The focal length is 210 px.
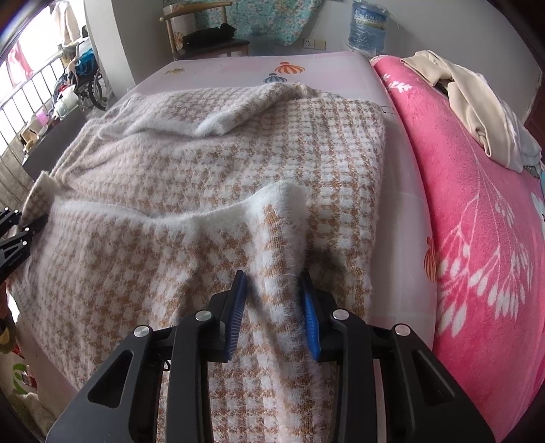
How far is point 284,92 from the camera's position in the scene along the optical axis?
193 mm

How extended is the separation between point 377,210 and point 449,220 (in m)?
0.089

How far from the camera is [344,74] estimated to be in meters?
0.281

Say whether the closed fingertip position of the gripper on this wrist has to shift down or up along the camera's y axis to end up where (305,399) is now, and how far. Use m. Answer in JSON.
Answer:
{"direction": "down", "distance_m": 0.051}

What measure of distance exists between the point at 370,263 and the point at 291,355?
0.229 ft

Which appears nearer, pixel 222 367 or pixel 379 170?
pixel 222 367

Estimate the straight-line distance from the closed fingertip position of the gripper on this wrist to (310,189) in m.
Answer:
0.065

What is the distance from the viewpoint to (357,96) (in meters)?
0.236

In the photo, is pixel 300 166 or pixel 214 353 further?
pixel 300 166

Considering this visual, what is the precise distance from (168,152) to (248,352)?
157 millimetres

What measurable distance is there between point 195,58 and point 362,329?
1.191 metres

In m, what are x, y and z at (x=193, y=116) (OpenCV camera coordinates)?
(-0.077, -0.109, 0.180)

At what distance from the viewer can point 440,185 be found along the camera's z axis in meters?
0.156

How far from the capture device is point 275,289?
0.331 feet

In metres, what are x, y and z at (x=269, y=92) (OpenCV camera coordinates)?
(0.000, -0.138, 0.186)

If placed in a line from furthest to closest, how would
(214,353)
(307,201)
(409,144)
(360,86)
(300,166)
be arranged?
(360,86) → (409,144) → (300,166) → (307,201) → (214,353)

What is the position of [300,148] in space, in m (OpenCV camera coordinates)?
(0.025, -0.063, 0.164)

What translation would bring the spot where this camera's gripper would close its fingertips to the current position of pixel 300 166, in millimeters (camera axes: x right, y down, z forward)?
(21, -80, 20)

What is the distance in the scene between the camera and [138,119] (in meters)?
0.191

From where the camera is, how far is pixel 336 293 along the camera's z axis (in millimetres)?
110

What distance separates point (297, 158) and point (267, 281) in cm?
9.9

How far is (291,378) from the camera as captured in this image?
0.281ft

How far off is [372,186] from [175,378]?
5.92 inches

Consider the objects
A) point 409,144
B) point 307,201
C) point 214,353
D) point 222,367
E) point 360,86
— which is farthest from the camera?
point 360,86

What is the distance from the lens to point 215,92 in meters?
0.201

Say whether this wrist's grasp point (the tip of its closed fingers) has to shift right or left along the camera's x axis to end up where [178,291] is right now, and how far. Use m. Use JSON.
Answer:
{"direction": "left", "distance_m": 0.055}

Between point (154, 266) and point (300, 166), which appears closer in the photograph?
point (154, 266)
